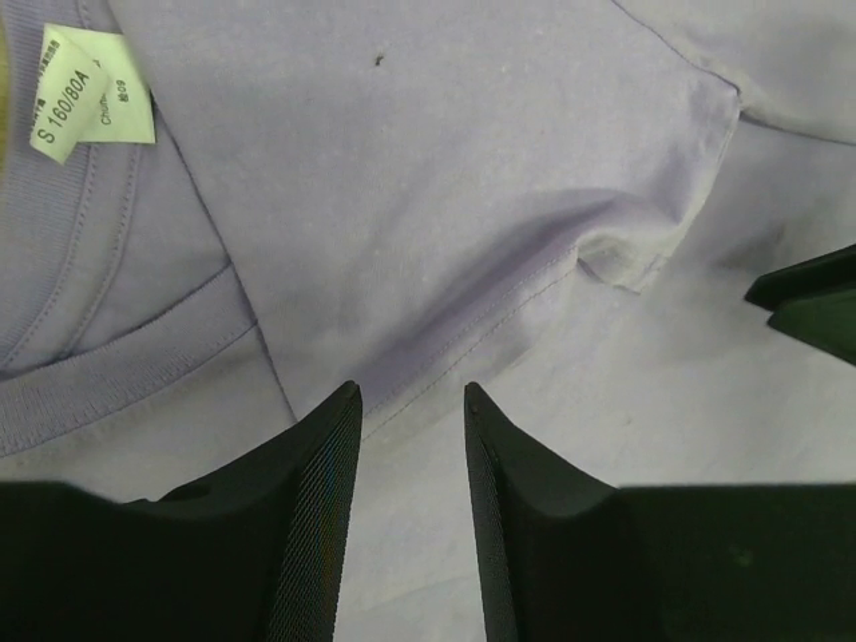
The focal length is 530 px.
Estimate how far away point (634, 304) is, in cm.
24.4
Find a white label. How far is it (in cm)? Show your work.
Position in the image: (86, 91)
Opposite edges: (92, 142), (104, 33)
Span in the image = √((104 - 92)² + (142 - 33)²) = 110 px
Actual span ≈ 2.5 cm
Depth = focal length · actual span / span in the image = 530 · 2.5 / 110 = 12.0 cm
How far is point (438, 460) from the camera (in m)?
0.217
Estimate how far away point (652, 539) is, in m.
0.031
